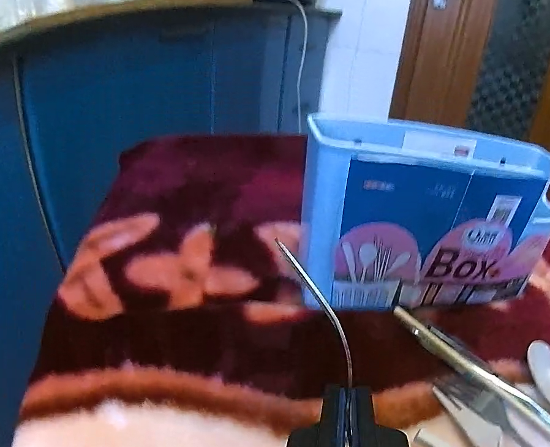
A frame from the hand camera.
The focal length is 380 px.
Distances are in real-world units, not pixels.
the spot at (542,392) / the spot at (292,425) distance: 6.0 in
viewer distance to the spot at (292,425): 6.7 in
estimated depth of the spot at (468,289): 9.3 in
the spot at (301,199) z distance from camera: 14.4 in
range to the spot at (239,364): 8.0 in
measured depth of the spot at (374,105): 57.3 in
